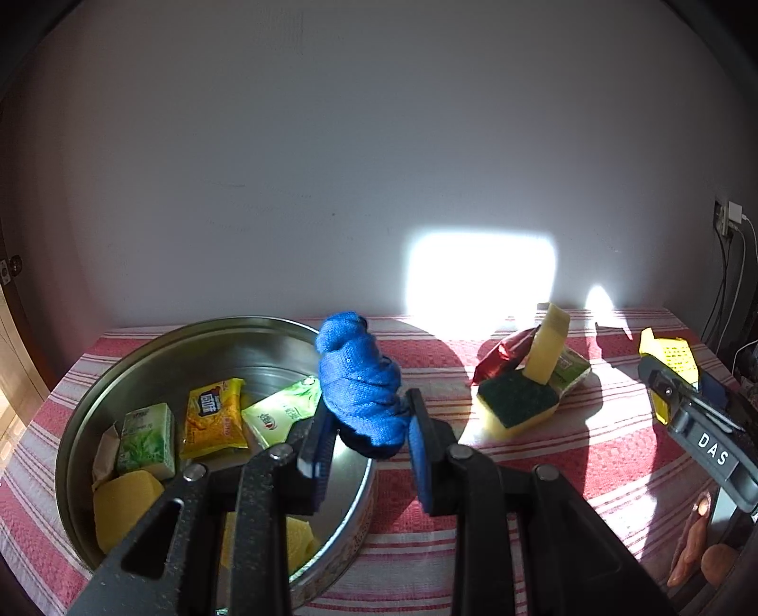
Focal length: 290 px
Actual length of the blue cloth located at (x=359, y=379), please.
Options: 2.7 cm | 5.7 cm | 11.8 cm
5.7 cm
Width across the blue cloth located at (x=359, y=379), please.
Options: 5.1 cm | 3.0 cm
3.0 cm
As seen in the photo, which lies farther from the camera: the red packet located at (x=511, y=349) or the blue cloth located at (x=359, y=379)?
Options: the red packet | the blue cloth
the red packet
